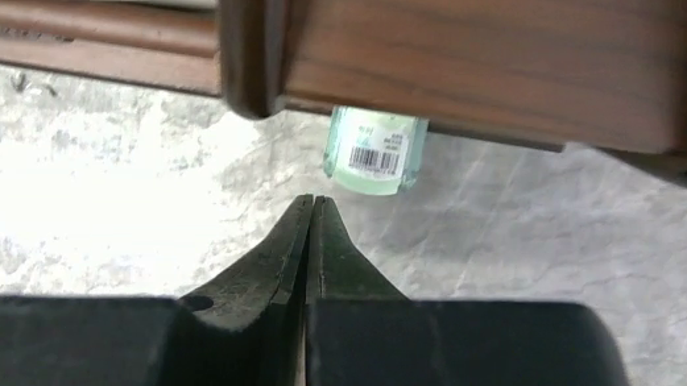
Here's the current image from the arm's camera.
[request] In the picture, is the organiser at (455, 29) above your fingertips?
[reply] yes
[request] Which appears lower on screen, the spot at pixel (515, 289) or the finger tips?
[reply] the spot at pixel (515, 289)
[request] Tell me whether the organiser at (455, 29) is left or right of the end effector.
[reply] right
